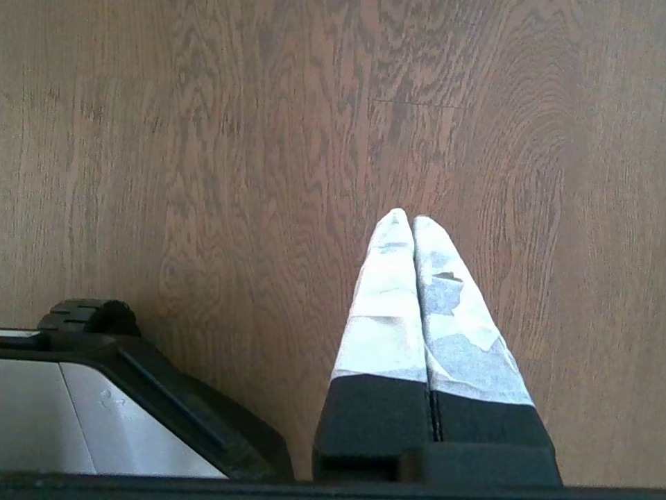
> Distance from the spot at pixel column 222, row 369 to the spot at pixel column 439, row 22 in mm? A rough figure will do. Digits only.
528
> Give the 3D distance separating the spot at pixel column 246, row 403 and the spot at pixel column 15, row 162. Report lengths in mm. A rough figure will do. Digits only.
433
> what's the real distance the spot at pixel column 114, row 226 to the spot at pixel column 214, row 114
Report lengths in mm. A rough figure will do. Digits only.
196
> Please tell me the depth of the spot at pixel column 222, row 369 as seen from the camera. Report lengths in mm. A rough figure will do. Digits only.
609
